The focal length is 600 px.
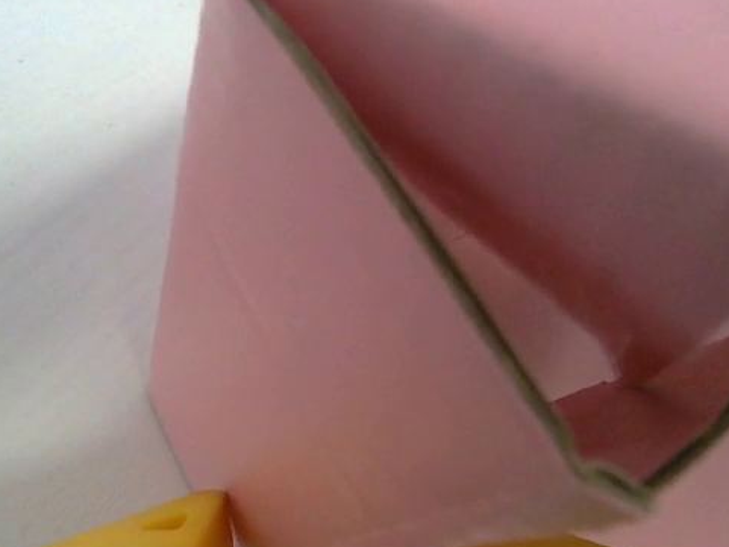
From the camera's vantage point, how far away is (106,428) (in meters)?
0.11

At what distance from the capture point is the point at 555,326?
17.5 cm

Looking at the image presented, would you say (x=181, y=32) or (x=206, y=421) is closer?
(x=206, y=421)

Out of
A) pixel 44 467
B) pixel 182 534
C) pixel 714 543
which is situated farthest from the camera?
pixel 714 543

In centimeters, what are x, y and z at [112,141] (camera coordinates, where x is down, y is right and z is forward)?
(-3.3, -6.4, 14.9)

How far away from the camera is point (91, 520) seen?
10.5cm

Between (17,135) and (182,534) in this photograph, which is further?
(17,135)

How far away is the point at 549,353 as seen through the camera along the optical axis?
0.17 metres

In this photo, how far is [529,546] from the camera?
6.8 cm

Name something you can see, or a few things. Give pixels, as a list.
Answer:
- raised folded panel (347,334)

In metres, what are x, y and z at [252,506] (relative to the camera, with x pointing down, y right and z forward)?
(0.035, -0.017, 0.087)

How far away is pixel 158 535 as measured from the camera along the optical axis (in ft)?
0.23

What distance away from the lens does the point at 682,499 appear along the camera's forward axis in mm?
160

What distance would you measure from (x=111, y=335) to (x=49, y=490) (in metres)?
0.03

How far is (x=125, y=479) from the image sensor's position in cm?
11.1

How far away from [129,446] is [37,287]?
0.04 metres

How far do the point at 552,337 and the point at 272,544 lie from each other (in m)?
0.11

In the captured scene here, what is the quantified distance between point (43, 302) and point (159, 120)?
60 mm
